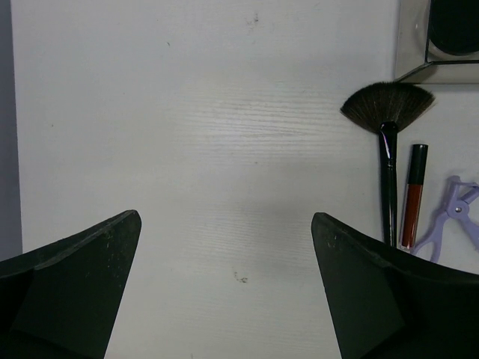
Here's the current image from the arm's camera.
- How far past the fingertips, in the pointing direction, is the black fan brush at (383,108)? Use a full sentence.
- In the gripper's forward direction, the gap from the tips to the black fan brush at (383,108) measures 5.9in.
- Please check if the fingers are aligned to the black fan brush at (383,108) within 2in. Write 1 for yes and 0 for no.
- 0
